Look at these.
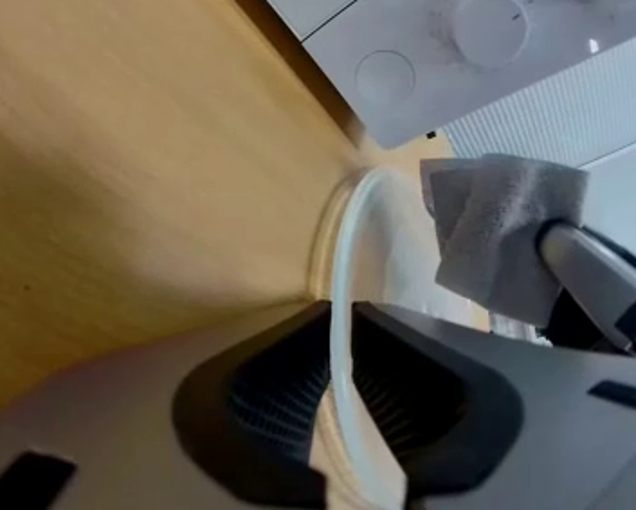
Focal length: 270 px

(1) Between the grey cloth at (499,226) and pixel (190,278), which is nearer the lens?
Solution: Pixel (190,278)
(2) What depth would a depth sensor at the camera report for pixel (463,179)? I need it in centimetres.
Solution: Around 15 centimeters
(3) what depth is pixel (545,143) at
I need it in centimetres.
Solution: Around 78 centimeters
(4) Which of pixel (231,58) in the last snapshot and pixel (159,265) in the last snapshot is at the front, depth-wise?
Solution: Pixel (159,265) in the last snapshot
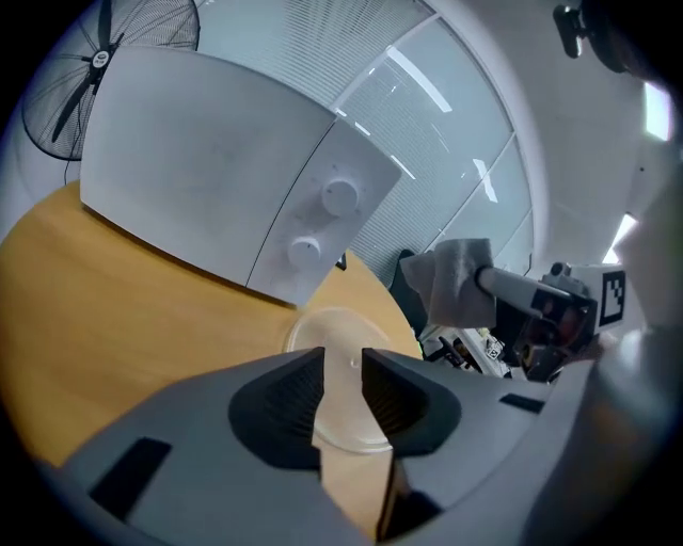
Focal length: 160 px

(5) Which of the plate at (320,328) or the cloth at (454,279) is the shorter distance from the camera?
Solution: The cloth
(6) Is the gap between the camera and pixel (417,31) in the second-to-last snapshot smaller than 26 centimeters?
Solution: Yes
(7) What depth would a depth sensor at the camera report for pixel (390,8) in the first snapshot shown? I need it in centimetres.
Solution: Around 10 centimeters
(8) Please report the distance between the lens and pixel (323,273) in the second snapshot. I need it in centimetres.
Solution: Around 22 centimeters
